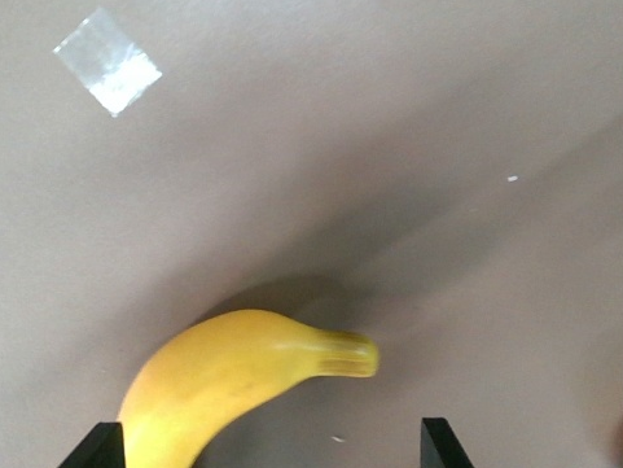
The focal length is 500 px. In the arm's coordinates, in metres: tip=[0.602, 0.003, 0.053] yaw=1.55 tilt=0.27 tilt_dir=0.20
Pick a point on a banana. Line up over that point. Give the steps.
Banana: pixel (235, 359)
Where the gripper would land: (275, 383)
Offset right in the picture: about -0.014 m
Offset up in the picture: about 0.011 m
Picture right, in the arm's axes = (cos(yaw), sin(yaw)) = (cos(1.55), sin(1.55)) = (0.021, 1.000)
Picture up, in the arm's axes = (-sin(yaw), cos(yaw)) = (-1.000, 0.021)
Move = offset right * picture right + offset up * picture up = -0.014 * (0.021, 1.000) + 0.011 * (-1.000, 0.021) = (-0.011, -0.014) m
Target = tip + move = (0.602, 0.003) + (-0.011, -0.014) = (0.591, -0.011) m
Distance to move = sqrt((-0.011)^2 + (-0.014)^2) = 0.018 m
Lined up before the move (within 0.02 m)? 0.018 < 0.02, so yes
